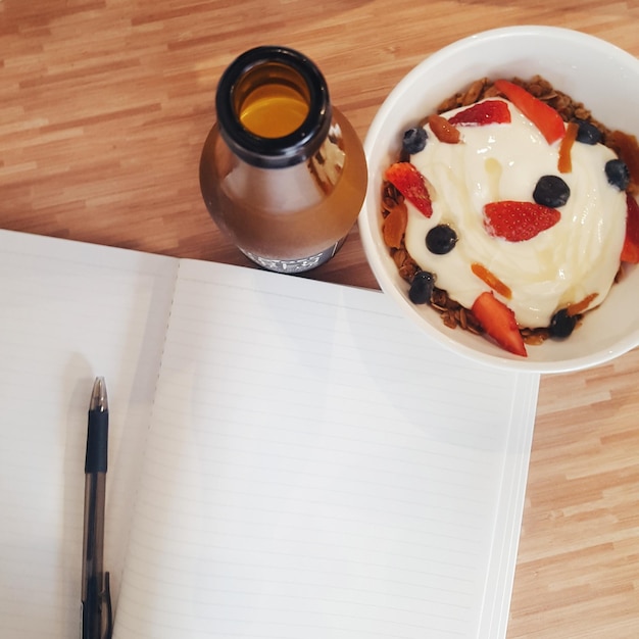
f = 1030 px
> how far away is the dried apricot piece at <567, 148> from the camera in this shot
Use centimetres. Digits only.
46.7
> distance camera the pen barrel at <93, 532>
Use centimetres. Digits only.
47.8
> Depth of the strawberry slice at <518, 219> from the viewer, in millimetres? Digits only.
460
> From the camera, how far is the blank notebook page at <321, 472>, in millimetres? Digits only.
482
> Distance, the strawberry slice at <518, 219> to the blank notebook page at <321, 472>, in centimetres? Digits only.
14.7
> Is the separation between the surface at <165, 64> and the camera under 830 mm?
yes
